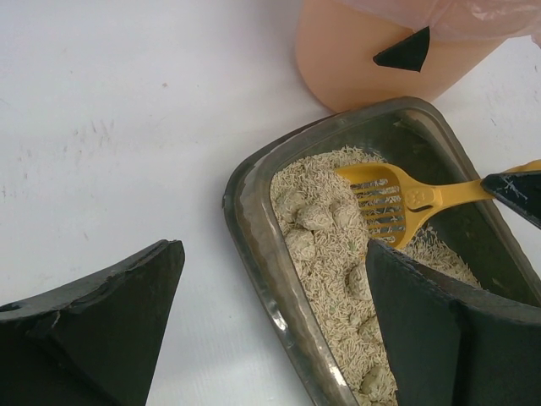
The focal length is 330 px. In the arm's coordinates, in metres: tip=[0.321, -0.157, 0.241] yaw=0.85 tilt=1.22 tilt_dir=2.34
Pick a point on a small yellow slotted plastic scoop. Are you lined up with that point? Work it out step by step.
Small yellow slotted plastic scoop: at (397, 203)
Where the gripper would land if lowered straight down: (232, 290)
Offset right in the image ≈ 0.168 m
Offset up in the image ≈ 0.089 m
Image right, in the arm's axes = (cos(yaw), sin(yaw)) = (cos(0.85), sin(0.85)) = (0.660, 0.751)
Image up, in the arm's axes = (-sin(yaw), cos(yaw)) = (-0.751, 0.660)
Move = offset right · image right + offset up · image up = 0.168 · (0.660, 0.751) + 0.089 · (-0.751, 0.660) = (0.044, 0.185) m
New position = tip + move = (0.321, -0.157) + (0.044, 0.185) = (0.365, 0.028) m
Distance to move = √(0.044² + 0.185²) = 0.190 m
Lined up (within 0.02 m)? 0.190 ≥ 0.02, so no
